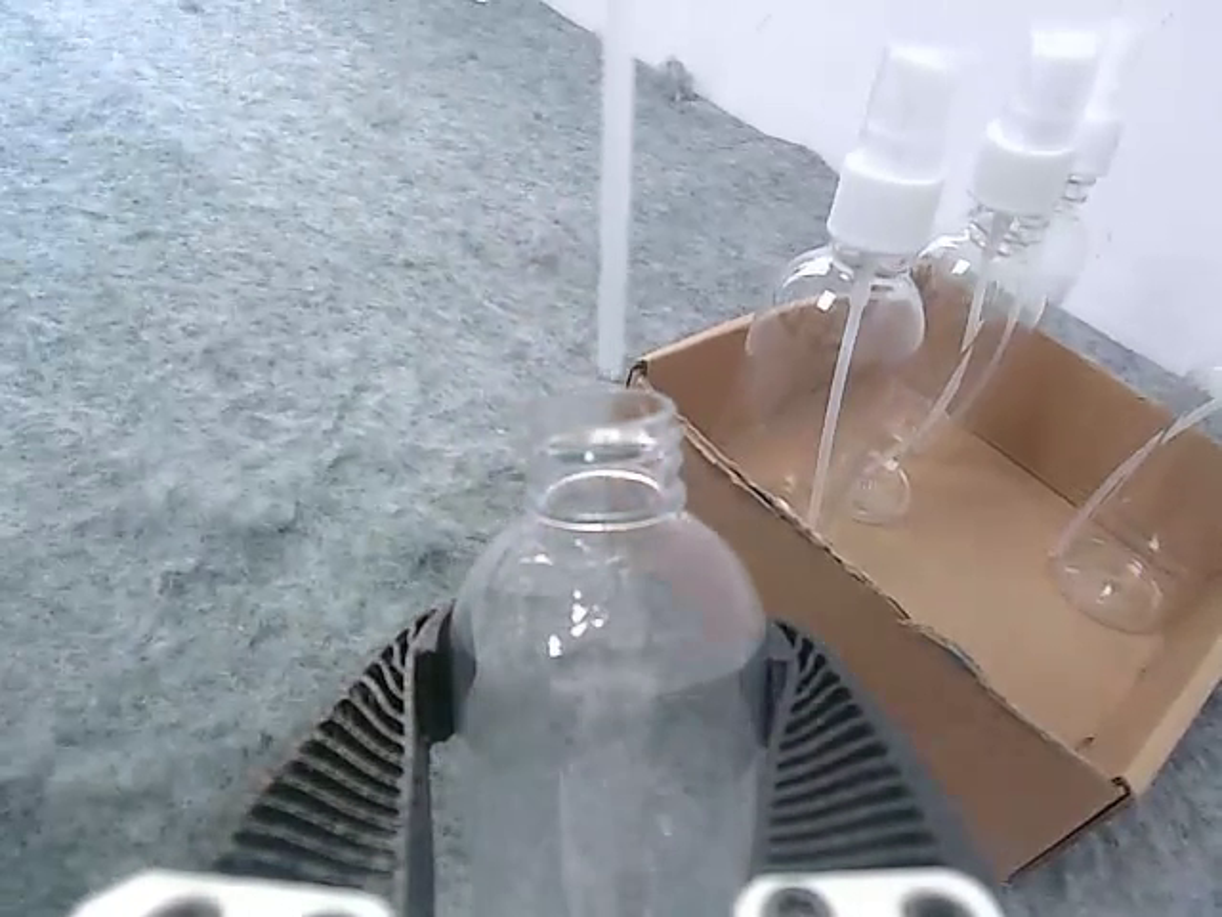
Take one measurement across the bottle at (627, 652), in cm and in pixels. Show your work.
Actual size ≈ 4.2 cm
Opposite edges: (455, 652), (762, 652)
Apparent size = 762 - 455 = 307 px
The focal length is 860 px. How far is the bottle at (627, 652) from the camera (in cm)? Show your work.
Depth = focal length * actual size / apparent size = 860 * 4.2 / 307 = 11.8 cm
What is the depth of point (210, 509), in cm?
24.0
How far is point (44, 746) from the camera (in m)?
0.185
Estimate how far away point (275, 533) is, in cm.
23.8
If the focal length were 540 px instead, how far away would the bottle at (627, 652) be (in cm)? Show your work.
Depth = focal length * actual size / apparent size = 540 * 4.2 / 307 = 7.4 cm
